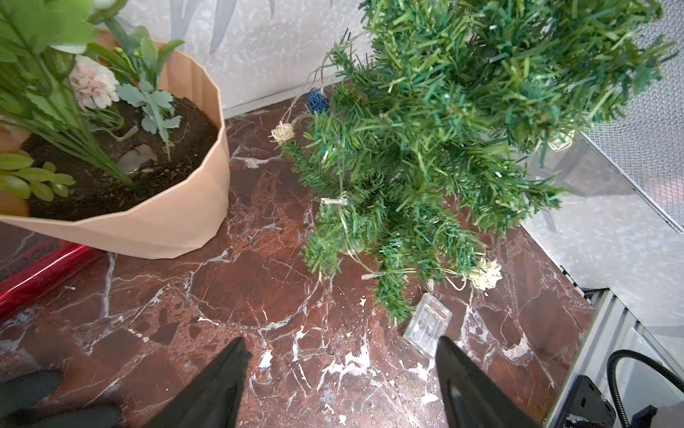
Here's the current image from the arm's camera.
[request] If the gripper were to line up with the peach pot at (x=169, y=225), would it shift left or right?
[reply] left
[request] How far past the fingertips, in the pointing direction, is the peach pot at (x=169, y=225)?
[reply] roughly 0.139 meters
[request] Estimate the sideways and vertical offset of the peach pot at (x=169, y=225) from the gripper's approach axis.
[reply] left 0.165 meters; down 0.026 meters
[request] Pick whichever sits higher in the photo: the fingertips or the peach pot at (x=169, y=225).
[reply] the peach pot at (x=169, y=225)
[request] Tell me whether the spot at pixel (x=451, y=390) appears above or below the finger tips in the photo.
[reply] below
